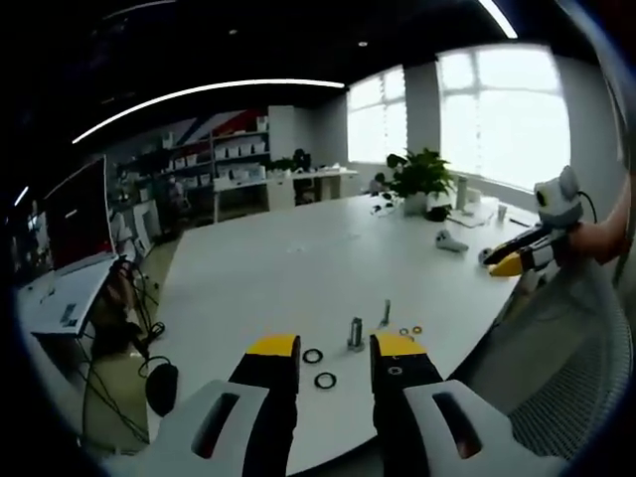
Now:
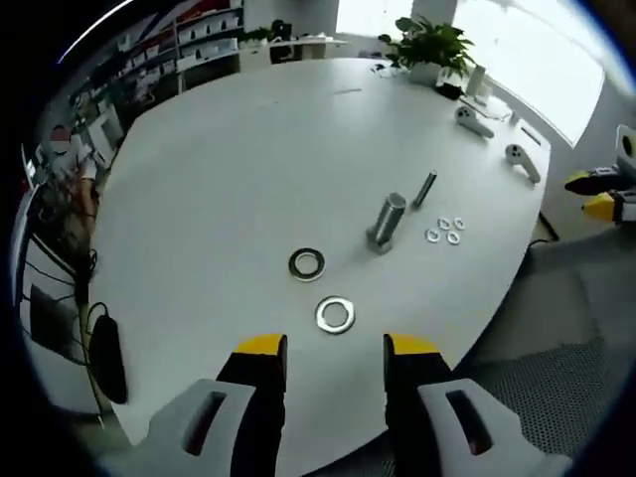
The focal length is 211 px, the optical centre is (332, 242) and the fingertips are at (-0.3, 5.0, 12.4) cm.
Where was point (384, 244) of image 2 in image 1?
[357, 346]
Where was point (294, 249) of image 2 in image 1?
[306, 349]
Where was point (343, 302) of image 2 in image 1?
[331, 375]
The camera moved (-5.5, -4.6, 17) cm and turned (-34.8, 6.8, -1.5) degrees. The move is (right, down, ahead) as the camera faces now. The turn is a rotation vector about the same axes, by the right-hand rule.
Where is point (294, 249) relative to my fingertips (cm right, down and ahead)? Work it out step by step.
In image 1: (306, 349)
Lens distortion: too large to triangulate
Estimated depth ~ 21.8 cm
Right of the camera = (x - centre x) * depth / focal length = (294 - 332) * 21.8 / 211 = -3.9 cm
Down from the camera = (y - centre y) * depth / focal length = (249 - 242) * 21.8 / 211 = 0.7 cm
From the fingertips = (right, down, depth) - fingertips = (-3.9, 0.7, 21.8) - (-0.3, 5.0, 12.4) = (-3.6, -4.3, 9.4) cm
Between the fingers? no
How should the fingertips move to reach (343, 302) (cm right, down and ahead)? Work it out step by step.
In image 1: (331, 375)
Lens distortion: too large to triangulate
Estimated depth ~ 19.1 cm
Right of the camera ~ 1.0 cm
Down from the camera ~ 5.6 cm
From the fingertips = (right, down, depth) - fingertips = (1.0, 5.6, 19.1) - (-0.3, 5.0, 12.4) = (1.3, 0.6, 6.7) cm
Between the fingers? no
